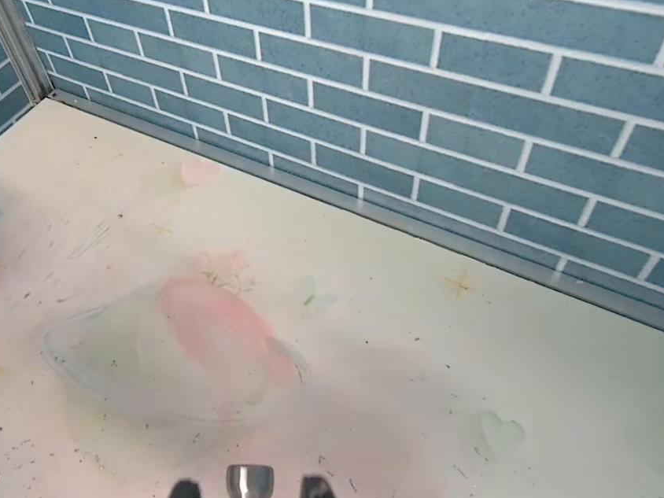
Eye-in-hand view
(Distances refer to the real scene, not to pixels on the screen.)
How far from the spot at pixel <376, 404> is the spot at pixel <398, 219>?

20.5 cm

Could you tell me how far apart the spot at pixel <319, 389> and the spot at pixel <46, 482> really are?

24.9 cm

In this picture, how far from the camera is the spot at pixel <398, 219>?

61.8 cm

What's the z-distance of the spot at pixel <319, 389> from the camera?

50.0 cm

Please give distance of the spot at pixel <342, 371> from the spot at pixel <105, 383>.

22.6 cm

At what distance from the camera does the spot at pixel <365, 193> appear?

64.7 cm

how far away is the spot at pixel <105, 383> from the camera in this shot

49.1 cm

